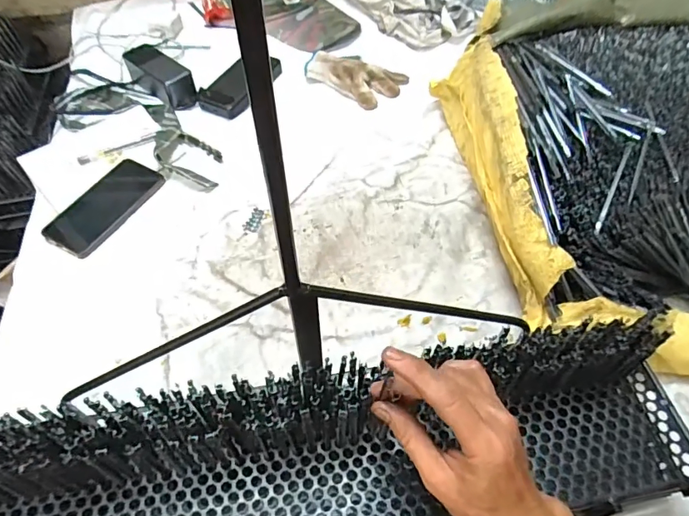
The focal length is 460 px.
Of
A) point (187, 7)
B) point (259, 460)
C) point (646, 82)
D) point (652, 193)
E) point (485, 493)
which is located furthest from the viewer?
point (187, 7)

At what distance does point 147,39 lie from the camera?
2.957ft

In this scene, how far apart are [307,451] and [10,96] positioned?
853mm

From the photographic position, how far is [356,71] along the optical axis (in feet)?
2.616

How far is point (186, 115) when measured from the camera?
775 millimetres

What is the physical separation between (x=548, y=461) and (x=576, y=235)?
0.774 feet

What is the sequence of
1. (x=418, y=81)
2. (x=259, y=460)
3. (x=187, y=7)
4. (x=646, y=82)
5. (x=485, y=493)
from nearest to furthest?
(x=485, y=493), (x=259, y=460), (x=646, y=82), (x=418, y=81), (x=187, y=7)

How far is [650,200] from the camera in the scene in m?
0.525

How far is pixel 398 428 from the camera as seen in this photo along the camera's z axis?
0.306 metres

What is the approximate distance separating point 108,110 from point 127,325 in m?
0.419

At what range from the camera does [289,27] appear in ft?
2.989

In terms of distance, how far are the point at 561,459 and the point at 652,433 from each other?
0.083 m

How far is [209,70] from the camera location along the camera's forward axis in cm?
85.5

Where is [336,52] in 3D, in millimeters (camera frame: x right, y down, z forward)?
(-16, -388, 873)

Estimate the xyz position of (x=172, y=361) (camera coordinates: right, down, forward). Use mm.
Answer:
(-189, 114, 509)

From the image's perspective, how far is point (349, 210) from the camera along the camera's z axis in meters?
0.629

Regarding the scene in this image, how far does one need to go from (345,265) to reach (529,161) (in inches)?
9.81

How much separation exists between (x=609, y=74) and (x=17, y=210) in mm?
940

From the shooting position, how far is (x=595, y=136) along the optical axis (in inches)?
21.06

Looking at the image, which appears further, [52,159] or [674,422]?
[52,159]

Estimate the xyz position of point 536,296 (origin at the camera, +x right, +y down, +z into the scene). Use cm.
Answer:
(20.2, 4.1, 48.8)

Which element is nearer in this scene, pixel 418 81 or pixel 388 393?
pixel 388 393

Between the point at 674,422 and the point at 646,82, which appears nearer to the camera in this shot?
the point at 674,422
